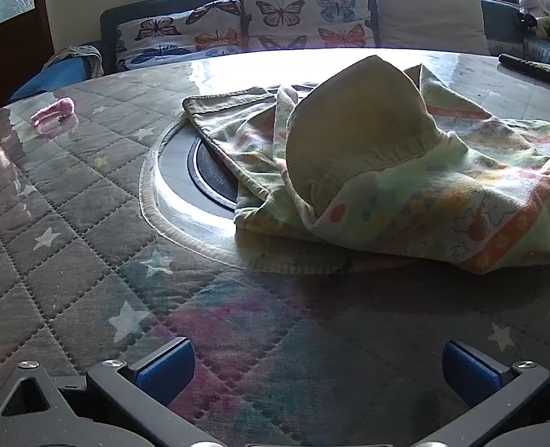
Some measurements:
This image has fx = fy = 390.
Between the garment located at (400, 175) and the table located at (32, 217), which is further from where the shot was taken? the table
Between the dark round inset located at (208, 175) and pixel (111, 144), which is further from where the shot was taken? pixel (111, 144)
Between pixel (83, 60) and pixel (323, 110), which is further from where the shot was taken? pixel (83, 60)
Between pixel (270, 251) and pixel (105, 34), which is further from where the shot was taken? pixel (105, 34)
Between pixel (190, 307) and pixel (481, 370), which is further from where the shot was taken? pixel (190, 307)
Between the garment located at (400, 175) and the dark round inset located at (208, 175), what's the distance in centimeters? 16.3 centimetres
